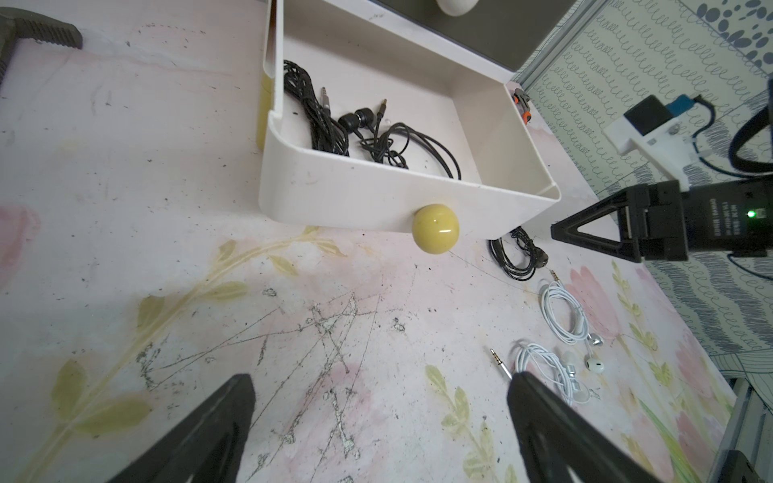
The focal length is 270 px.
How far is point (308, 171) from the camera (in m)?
0.12
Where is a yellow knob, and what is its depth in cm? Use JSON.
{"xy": [435, 228], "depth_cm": 15.7}
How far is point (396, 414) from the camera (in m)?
0.21
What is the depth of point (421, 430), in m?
0.21
